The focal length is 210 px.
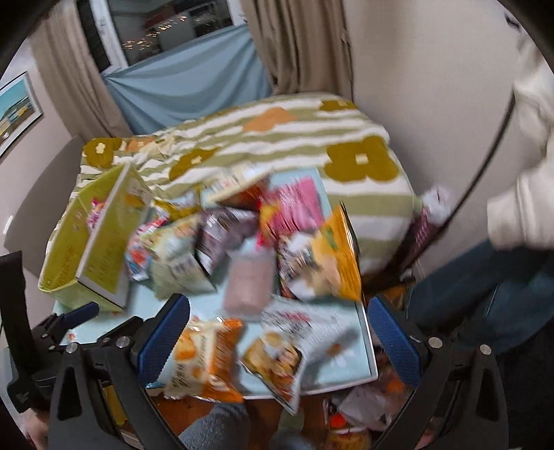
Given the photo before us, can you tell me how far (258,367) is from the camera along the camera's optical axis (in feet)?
0.61

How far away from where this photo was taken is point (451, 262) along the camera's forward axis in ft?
1.11

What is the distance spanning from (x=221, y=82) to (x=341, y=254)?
1579 mm

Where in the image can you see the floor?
[320,420]

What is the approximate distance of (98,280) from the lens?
24.4 centimetres

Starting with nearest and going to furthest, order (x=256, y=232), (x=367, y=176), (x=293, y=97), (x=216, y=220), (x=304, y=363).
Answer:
(x=304, y=363) < (x=216, y=220) < (x=256, y=232) < (x=367, y=176) < (x=293, y=97)

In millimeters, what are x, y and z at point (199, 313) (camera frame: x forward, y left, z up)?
(287, 116, -115)

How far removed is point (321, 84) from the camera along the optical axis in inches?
45.00

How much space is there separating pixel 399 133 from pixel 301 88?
72.0 cm

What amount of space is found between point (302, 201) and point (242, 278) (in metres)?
0.14

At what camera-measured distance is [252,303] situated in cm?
25.4

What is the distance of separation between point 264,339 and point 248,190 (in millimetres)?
217

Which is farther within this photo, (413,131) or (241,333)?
(413,131)

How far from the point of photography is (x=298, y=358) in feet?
0.59

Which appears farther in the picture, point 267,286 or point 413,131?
point 413,131

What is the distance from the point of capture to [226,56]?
41.11 inches

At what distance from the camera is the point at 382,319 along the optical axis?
0.290ft

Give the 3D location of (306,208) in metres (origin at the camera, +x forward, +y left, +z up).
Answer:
(0.289, -0.040, 0.037)
